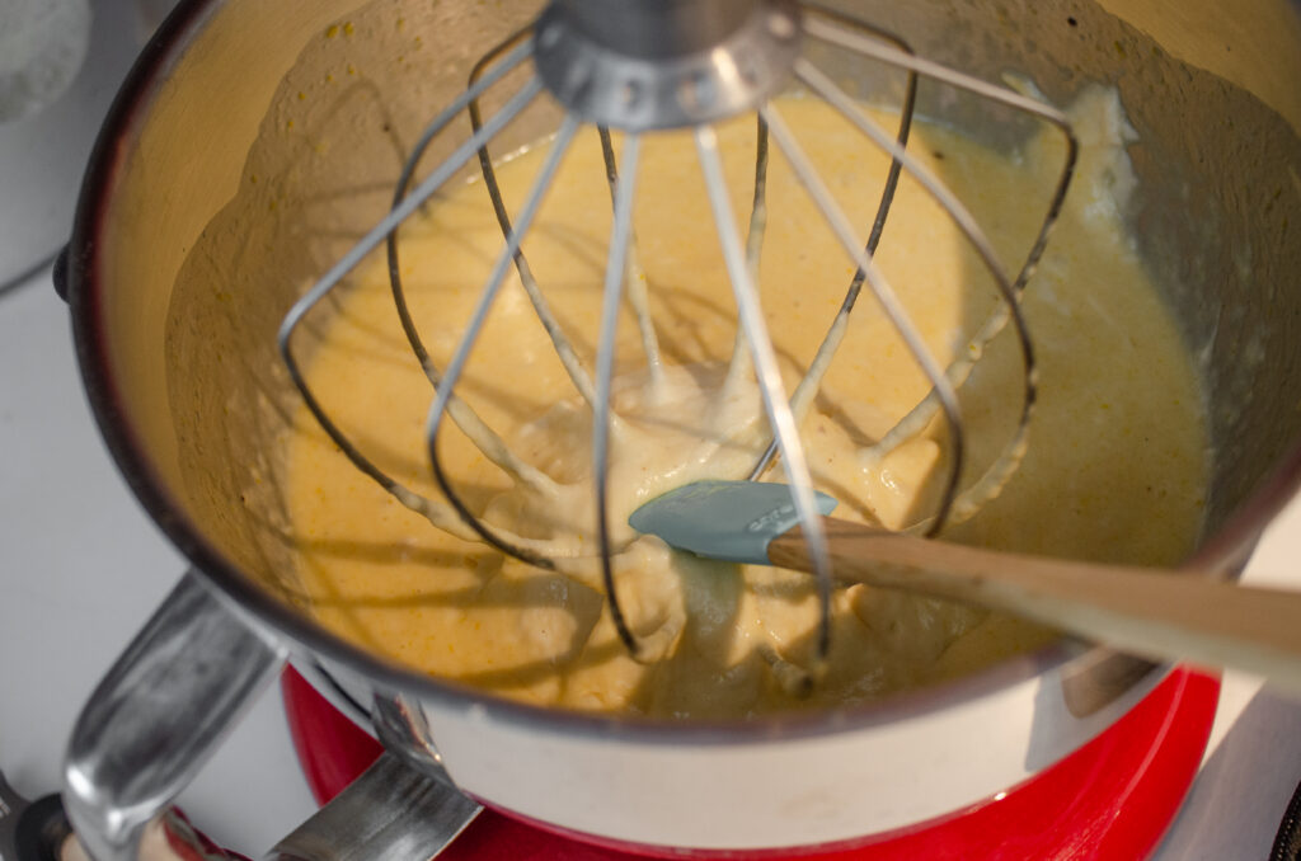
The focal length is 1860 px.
<question>Is the spot at x=1128, y=361 farther from the camera than the blue spatula head, or is it the other way around?
a. the spot at x=1128, y=361 b. the blue spatula head</question>
<answer>a</answer>
<question>What depth would a depth sensor at the camera report for the spot at x=708, y=262?
a. 46.2 centimetres b. 23.7 centimetres c. 6.2 centimetres d. 12.1 centimetres</question>
<answer>a</answer>
<question>For this image, determine the depth of the spot at x=1149, y=202.
a. 44.9 centimetres b. 125.5 centimetres c. 75.1 centimetres d. 209.8 centimetres</question>
<answer>a</answer>
<question>How far does the camera sit from the spot at x=444, y=324?
a. 21.1 centimetres b. 4.4 centimetres c. 9.7 centimetres d. 46.1 centimetres</question>
<answer>d</answer>
